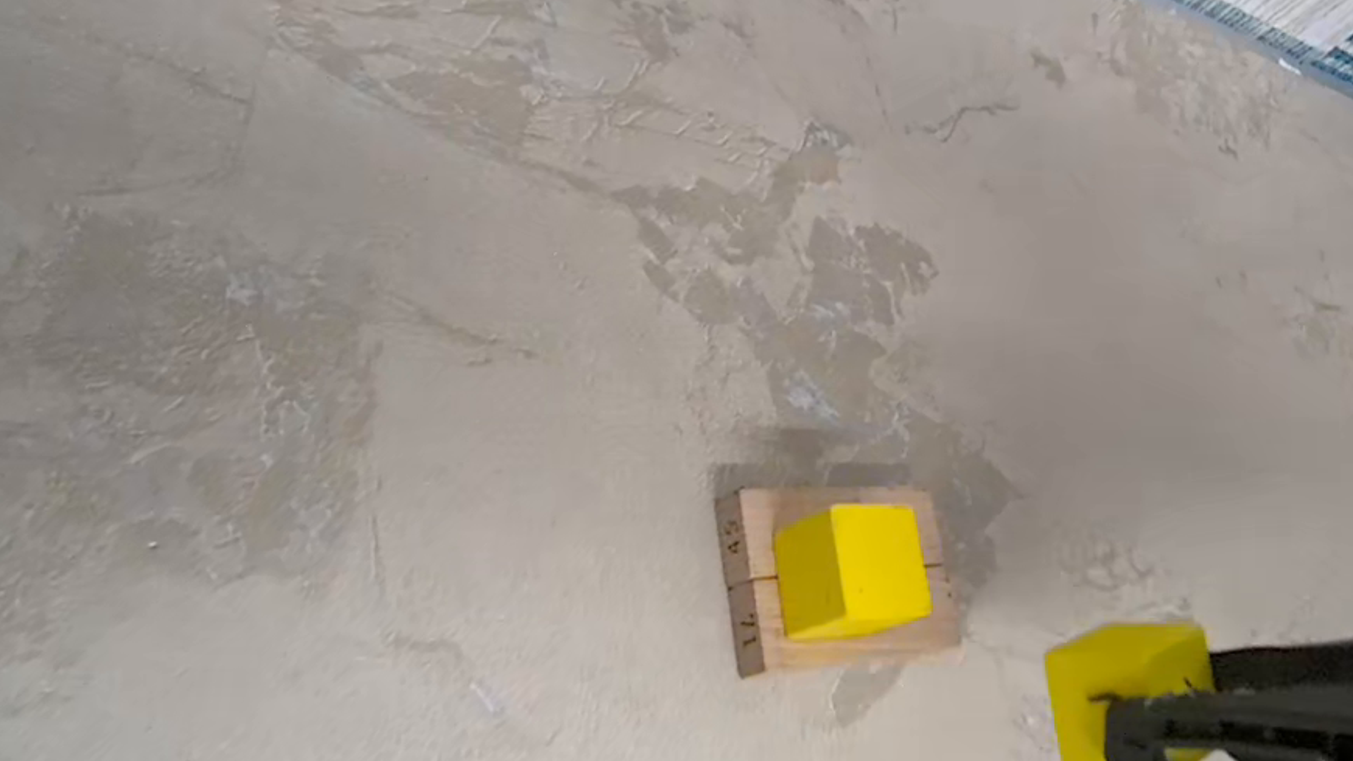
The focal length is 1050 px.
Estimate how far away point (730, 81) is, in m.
0.380
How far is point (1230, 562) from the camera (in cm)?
45.0
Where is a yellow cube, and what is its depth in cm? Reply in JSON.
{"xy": [848, 557], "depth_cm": 28.1}
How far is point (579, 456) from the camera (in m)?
0.297
